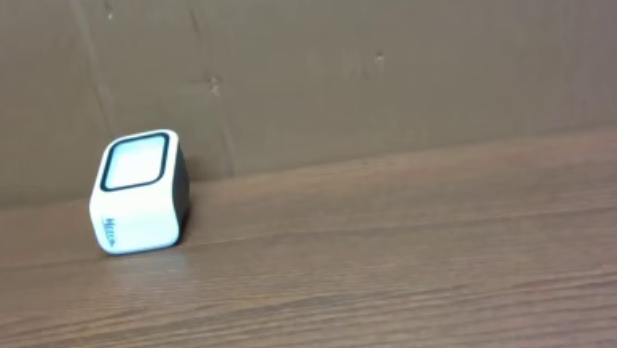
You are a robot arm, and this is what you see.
**Of pixel (x=198, y=179) and pixel (x=64, y=315), which lies nearer to the camera? Format: JSON**
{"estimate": "pixel (x=64, y=315)"}

**Of pixel (x=488, y=321) and pixel (x=402, y=75), which lies nearer to the camera? Format: JSON**
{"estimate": "pixel (x=488, y=321)"}

**Of pixel (x=147, y=208) and pixel (x=18, y=227), which lies nearer to the camera? Format: JSON**
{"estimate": "pixel (x=147, y=208)"}

**Checking: how far is pixel (x=566, y=48) from my camera right now? Measure in centimeters. Format: JSON**
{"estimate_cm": 56.9}

**Work out how far pixel (x=402, y=75) is from pixel (x=488, y=321). Measure in centimeters. Format: JSON**
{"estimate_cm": 31.3}

**How far do you reckon pixel (x=147, y=208) is from pixel (x=566, y=48)? Measure in centimeters. Format: JSON**
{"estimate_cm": 45.8}

**For the log: distance between pixel (x=18, y=227) and pixel (x=64, y=315)? Measure in centimeters. Format: JSON**
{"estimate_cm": 26.2}

